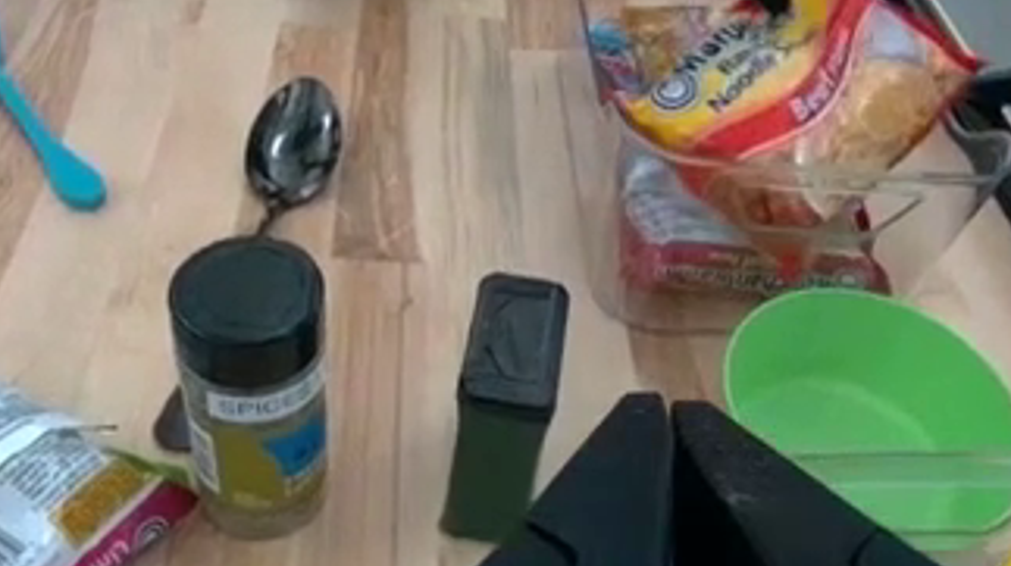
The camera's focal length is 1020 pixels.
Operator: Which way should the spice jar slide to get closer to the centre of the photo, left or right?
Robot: right
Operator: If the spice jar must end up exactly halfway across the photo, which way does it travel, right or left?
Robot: right
